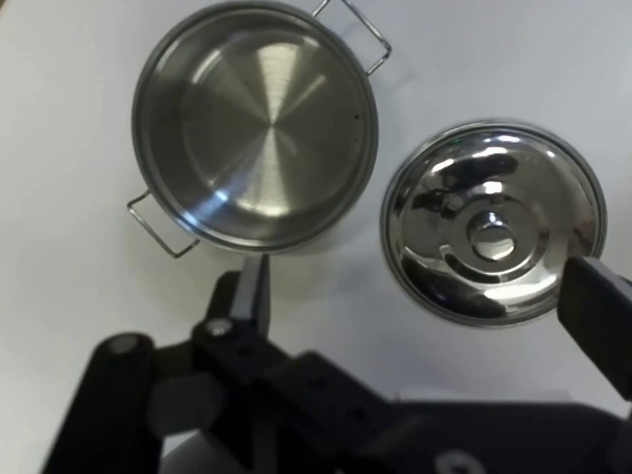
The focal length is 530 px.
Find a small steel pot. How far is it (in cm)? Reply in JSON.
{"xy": [256, 109], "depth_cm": 24.4}
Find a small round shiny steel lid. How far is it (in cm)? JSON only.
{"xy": [494, 203], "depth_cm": 23.2}
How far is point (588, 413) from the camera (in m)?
0.09
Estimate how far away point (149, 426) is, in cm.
9.0
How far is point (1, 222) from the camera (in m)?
0.29
